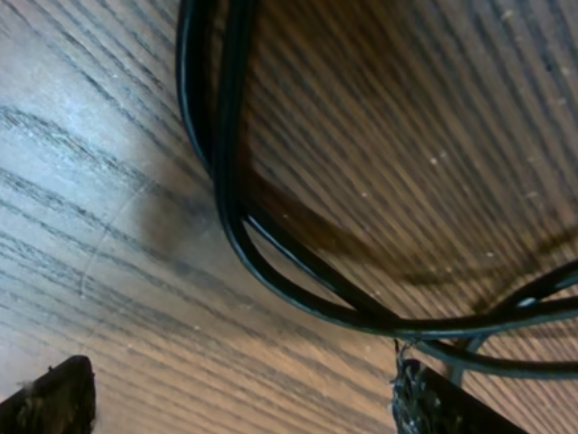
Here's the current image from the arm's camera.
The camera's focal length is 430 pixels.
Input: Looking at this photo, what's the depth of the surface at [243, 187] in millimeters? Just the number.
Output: 98
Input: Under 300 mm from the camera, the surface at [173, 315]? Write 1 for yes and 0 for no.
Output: 1
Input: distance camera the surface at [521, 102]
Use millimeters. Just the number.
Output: 90
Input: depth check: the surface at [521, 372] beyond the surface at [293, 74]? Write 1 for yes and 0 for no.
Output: 1
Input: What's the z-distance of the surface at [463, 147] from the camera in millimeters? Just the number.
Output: 95
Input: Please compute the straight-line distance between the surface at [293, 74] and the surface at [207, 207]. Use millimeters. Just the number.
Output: 36
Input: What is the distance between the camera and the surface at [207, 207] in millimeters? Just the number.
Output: 101
